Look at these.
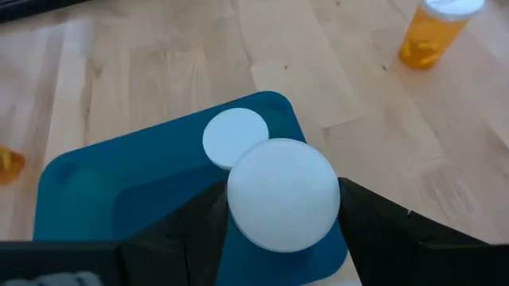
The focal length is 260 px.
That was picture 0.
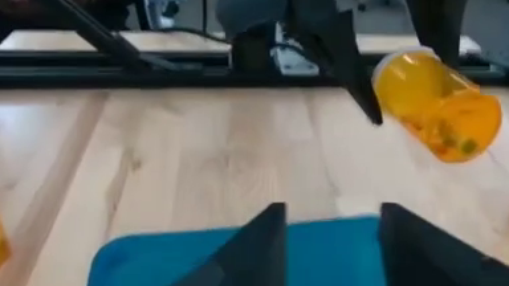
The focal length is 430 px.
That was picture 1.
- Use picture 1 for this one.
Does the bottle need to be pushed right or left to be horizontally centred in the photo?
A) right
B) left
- B)
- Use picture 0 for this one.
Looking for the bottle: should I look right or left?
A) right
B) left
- A)
